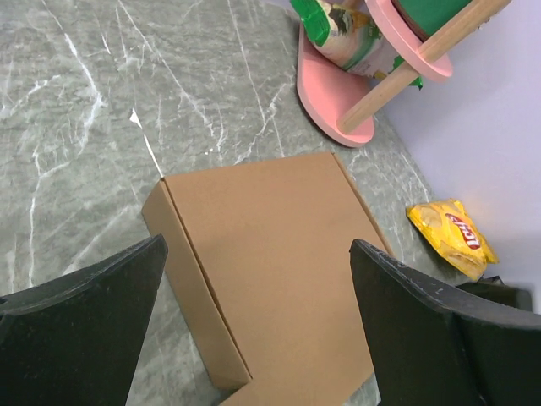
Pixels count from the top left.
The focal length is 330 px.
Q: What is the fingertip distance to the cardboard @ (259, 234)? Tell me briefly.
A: Approximately 0.167 m.
